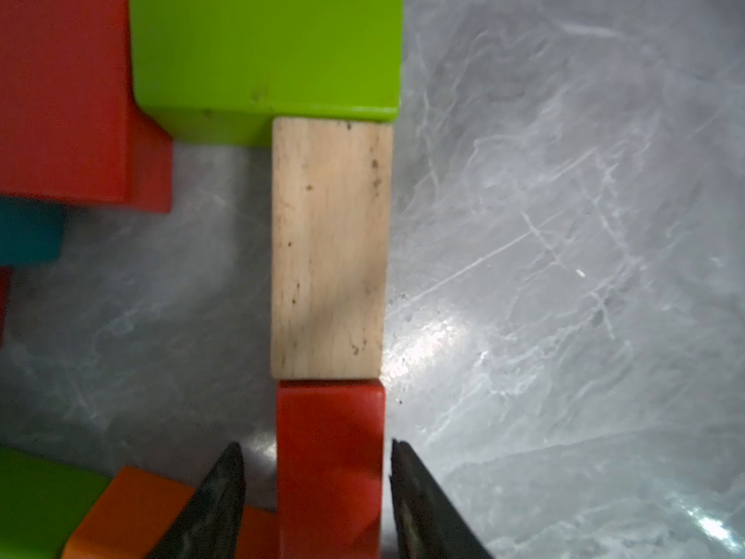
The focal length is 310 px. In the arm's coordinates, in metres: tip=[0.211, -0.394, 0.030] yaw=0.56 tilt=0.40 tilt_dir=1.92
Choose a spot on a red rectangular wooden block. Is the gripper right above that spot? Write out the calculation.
Red rectangular wooden block: at (329, 460)
Spot straight below the gripper: (328, 457)
Error right in the picture ~ -0.001 m
Error up in the picture ~ 0.008 m
Picture right, in the arm's axes = (cos(yaw), sin(yaw)) = (cos(0.56), sin(0.56)) = (0.847, 0.531)
Picture up, in the arm's axes = (-sin(yaw), cos(yaw)) = (-0.531, 0.847)
Move = error right * picture right + error up * picture up = -0.001 * (0.847, 0.531) + 0.008 * (-0.531, 0.847) = (-0.005, 0.006) m
New position = tip + move = (0.211, -0.394) + (-0.005, 0.006) = (0.206, -0.388) m
Distance to move = sqrt((-0.005)**2 + 0.006**2) = 0.008 m
Lined up (within 0.02 m)? 0.008 < 0.02, so yes
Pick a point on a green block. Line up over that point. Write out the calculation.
Green block: at (268, 58)
Spot straight below the gripper: (328, 457)
Error right in the picture ~ -0.016 m
Error up in the picture ~ 0.099 m
Picture right, in the arm's axes = (cos(yaw), sin(yaw)) = (cos(0.56), sin(0.56)) = (0.847, 0.531)
Picture up, in the arm's axes = (-sin(yaw), cos(yaw)) = (-0.531, 0.847)
Move = error right * picture right + error up * picture up = -0.016 * (0.847, 0.531) + 0.099 * (-0.531, 0.847) = (-0.066, 0.075) m
New position = tip + move = (0.211, -0.394) + (-0.066, 0.075) = (0.145, -0.319) m
Distance to move = sqrt((-0.066)**2 + 0.075**2) = 0.100 m
Lined up before the move (within 0.02 m)? 0.100 >= 0.02, so no
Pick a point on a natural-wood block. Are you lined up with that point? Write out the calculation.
Natural-wood block: at (329, 247)
Spot straight below the gripper: (328, 457)
Error right in the picture ~ -0.001 m
Error up in the picture ~ 0.060 m
Picture right, in the arm's axes = (cos(yaw), sin(yaw)) = (cos(0.56), sin(0.56)) = (0.847, 0.531)
Picture up, in the arm's axes = (-sin(yaw), cos(yaw)) = (-0.531, 0.847)
Move = error right * picture right + error up * picture up = -0.001 * (0.847, 0.531) + 0.060 * (-0.531, 0.847) = (-0.033, 0.050) m
New position = tip + move = (0.211, -0.394) + (-0.033, 0.050) = (0.178, -0.344) m
Distance to move = sqrt((-0.033)**2 + 0.050**2) = 0.060 m
Lined up (within 0.02 m)? 0.060 >= 0.02, so no
